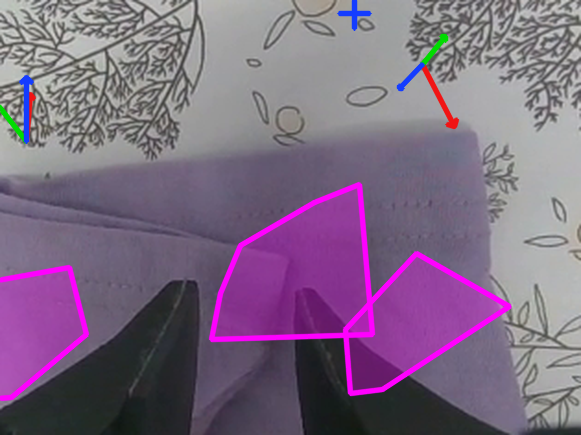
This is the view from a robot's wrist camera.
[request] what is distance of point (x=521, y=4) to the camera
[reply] 136 mm
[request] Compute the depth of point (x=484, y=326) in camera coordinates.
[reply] 150 mm
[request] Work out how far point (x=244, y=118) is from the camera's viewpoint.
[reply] 152 mm
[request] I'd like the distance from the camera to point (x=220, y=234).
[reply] 158 mm
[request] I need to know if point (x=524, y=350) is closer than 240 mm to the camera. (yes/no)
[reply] Yes
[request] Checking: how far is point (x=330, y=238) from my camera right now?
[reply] 151 mm
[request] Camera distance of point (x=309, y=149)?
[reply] 150 mm
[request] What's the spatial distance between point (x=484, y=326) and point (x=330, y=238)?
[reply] 36 mm
